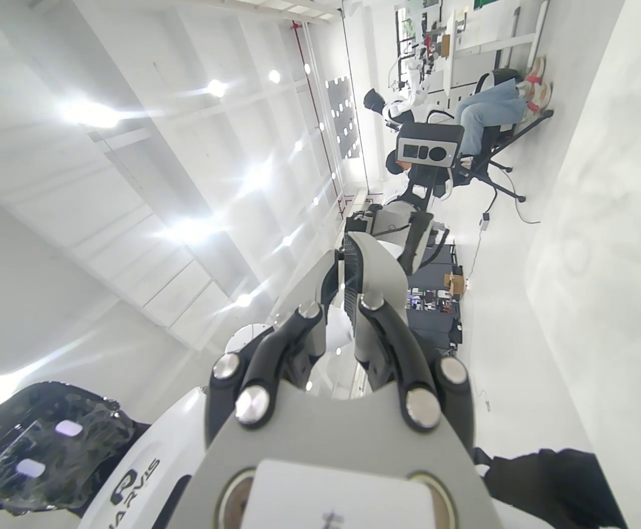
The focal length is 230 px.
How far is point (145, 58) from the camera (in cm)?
275.8
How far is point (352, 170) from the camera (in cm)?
674.7
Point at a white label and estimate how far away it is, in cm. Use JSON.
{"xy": [290, 495], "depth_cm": 4.5}
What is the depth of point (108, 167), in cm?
272.9
